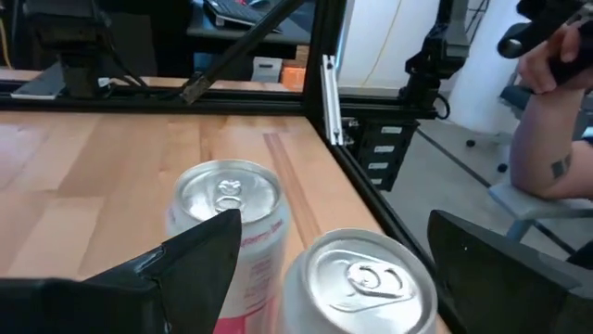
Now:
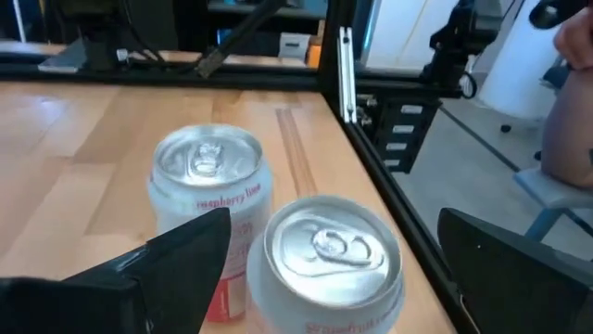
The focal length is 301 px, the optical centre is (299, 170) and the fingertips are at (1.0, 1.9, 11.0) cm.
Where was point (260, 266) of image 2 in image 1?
[296, 301]
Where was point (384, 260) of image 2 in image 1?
[416, 291]
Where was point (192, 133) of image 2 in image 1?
[209, 168]
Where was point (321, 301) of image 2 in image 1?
out of view
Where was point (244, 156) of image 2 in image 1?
[263, 191]
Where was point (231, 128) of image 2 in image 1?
[246, 163]
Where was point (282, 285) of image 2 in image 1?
[326, 322]
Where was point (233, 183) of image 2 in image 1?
[258, 220]
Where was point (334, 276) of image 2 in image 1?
[372, 311]
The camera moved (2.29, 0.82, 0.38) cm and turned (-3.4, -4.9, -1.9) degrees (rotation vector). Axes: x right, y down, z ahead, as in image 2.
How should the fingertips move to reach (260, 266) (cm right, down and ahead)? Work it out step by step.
Match in image 1: (296, 301)
Lens distortion: small
Corrected for the turn = (296, 301) rotated by (3.4, 4.9, 1.9) degrees = (318, 281)
Disparity in x = 318 - 260 = 58 px
Pixels from centre = 318 - 299 = 19 px
Depth = (focal length * move right - pixels from centre * move ahead) / disparity = (301 * 2.29 - 19 * 0.38) / 58 = (689.29 - 7.22) / 58 = 682.07 / 58 = 11.8 cm
Right of the camera = (x - centre x) * depth / focal length = (260 - 299) * 11.8 / 301 = -1.5 cm
Down from the camera = (y - centre y) * depth / focal length = (266 - 170) * 11.8 / 301 = 3.8 cm
Offset = (right, down, depth) - fingertips = (-1.5, 3.8, 11.8) - (1.0, 1.9, 11.0) = (-2.5, 1.9, 0.8) cm
Between the fingers? no
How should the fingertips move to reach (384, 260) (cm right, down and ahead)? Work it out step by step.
Match in image 1: (416, 291)
Lens distortion: small
Corrected for the turn = (416, 291) rotated by (3.4, 4.9, 1.9) degrees = (440, 279)
Disparity in x = 440 - 384 = 56 px
Pixels from centre = 440 - 299 = 141 px
Depth = (focal length * move right - pixels from centre * move ahead) / disparity = (301 * 2.29 - 141 * 0.38) / 56 = (689.29 - 53.58) / 56 = 635.71 / 56 = 11.4 cm
Right of the camera = (x - centre x) * depth / focal length = (384 - 299) * 11.4 / 301 = 3.2 cm
Down from the camera = (y - centre y) * depth / focal length = (260 - 170) * 11.4 / 301 = 3.4 cm
Offset = (right, down, depth) - fingertips = (3.2, 3.4, 11.4) - (1.0, 1.9, 11.0) = (2.2, 1.5, 0.4) cm
Between the fingers? maybe
